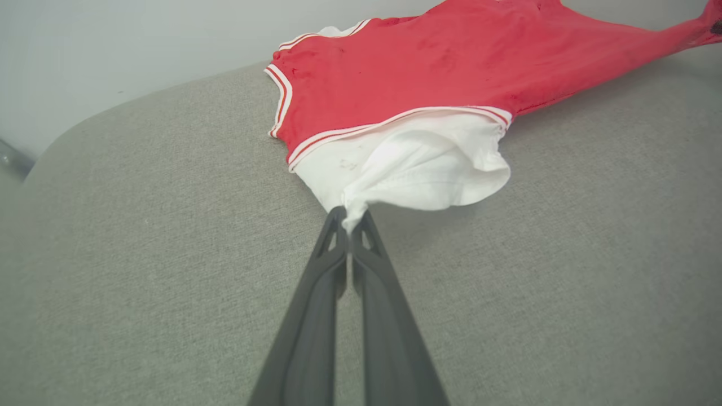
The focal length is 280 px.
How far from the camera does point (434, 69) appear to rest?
11.67 inches

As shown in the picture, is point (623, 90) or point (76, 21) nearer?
point (623, 90)

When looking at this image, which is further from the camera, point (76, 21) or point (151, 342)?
point (76, 21)

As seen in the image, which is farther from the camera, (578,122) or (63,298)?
(578,122)

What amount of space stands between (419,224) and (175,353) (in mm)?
177

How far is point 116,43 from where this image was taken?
0.48 m

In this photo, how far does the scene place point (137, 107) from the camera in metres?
0.36

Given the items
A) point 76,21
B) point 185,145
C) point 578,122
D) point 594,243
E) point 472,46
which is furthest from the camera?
point 76,21

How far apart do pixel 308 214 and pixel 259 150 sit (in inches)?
3.63

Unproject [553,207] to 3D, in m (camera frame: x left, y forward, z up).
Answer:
(-0.140, 0.199, -0.011)

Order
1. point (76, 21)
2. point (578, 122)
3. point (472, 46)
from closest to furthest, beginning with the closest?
point (578, 122) < point (472, 46) < point (76, 21)

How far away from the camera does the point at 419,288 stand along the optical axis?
0.17 metres

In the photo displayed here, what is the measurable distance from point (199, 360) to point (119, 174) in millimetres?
216

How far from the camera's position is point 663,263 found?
174 mm

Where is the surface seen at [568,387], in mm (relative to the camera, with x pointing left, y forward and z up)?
(-115, 146, -108)

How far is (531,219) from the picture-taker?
0.19 m

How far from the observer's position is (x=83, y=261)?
21.2cm

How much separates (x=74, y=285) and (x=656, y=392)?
392 millimetres

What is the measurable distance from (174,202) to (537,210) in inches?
11.40

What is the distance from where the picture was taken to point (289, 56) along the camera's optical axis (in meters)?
0.36

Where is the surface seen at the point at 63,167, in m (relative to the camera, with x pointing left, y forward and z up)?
(0.340, 0.300, 0.028)

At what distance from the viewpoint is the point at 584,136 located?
0.758ft

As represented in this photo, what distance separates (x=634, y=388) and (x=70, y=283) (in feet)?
1.26
